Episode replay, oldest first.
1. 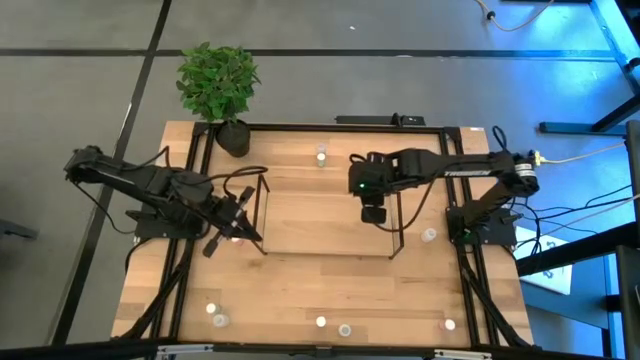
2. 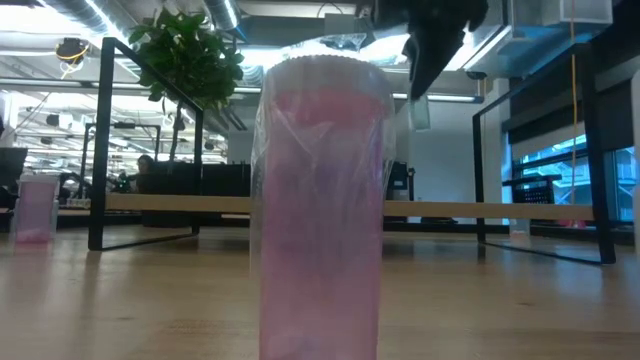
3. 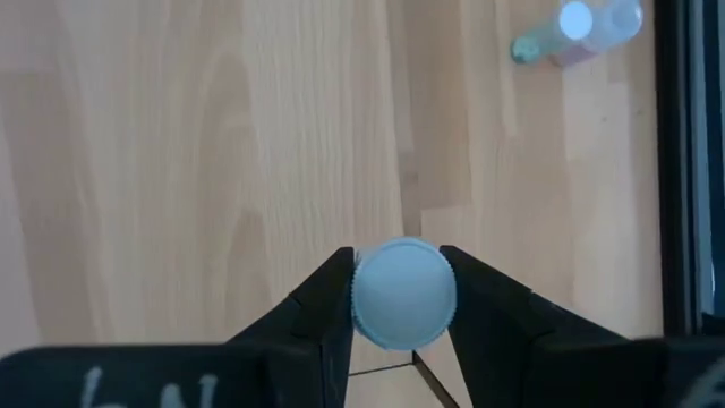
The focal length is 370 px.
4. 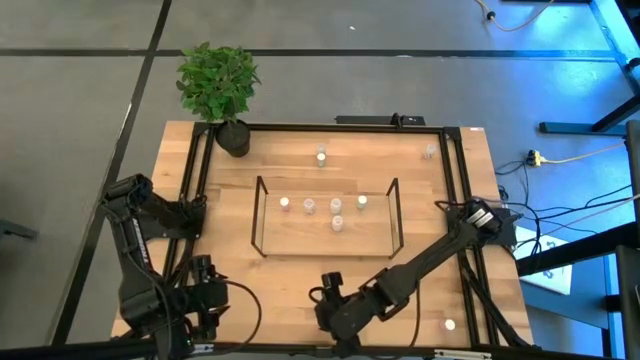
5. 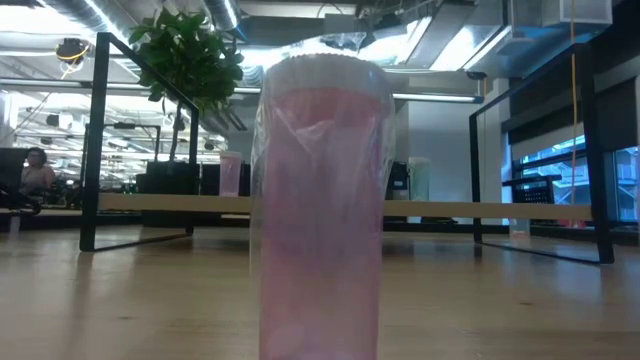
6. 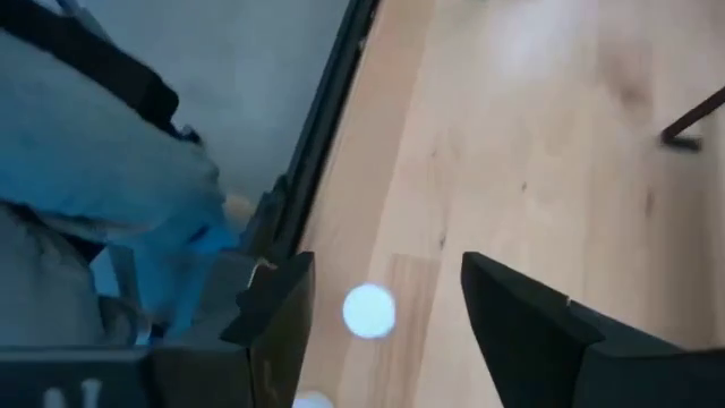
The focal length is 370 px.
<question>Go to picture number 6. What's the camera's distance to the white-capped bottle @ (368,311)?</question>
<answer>About 0.19 metres.</answer>
